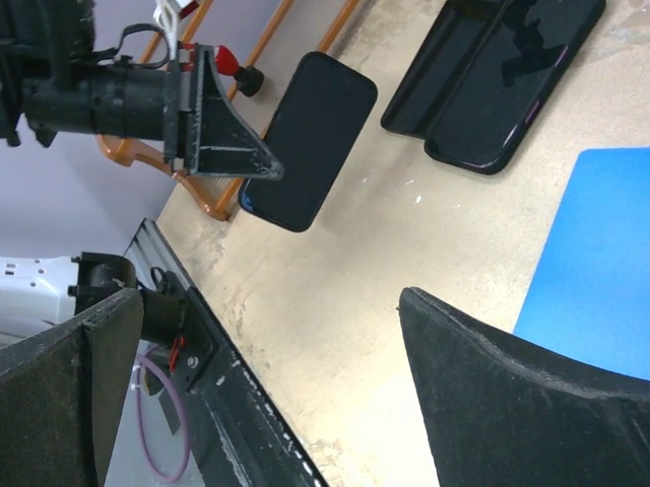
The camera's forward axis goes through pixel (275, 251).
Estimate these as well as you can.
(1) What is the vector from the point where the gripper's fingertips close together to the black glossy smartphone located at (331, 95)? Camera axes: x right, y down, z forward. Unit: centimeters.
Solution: [5.0, -14.8, 22.8]
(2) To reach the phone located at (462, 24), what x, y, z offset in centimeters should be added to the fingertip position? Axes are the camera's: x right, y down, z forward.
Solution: [17.1, -21.9, 24.5]
